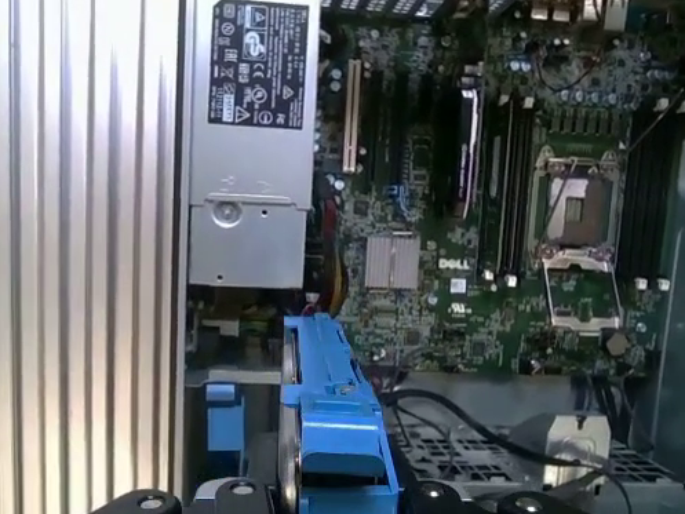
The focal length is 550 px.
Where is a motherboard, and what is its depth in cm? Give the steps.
Pixel: (496, 156)
Opposite edges: (500, 372), (504, 18)
Size in the image = √((504 − 500)² + (372 − 18)²) = 354 px
True size ≈ 29.2 cm
Distance = focal length × true size ÷ size in the image = 550 × 29.2 ÷ 354 = 45.4 cm
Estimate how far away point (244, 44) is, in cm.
28.4
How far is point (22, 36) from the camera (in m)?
0.428
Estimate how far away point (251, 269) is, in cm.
30.0
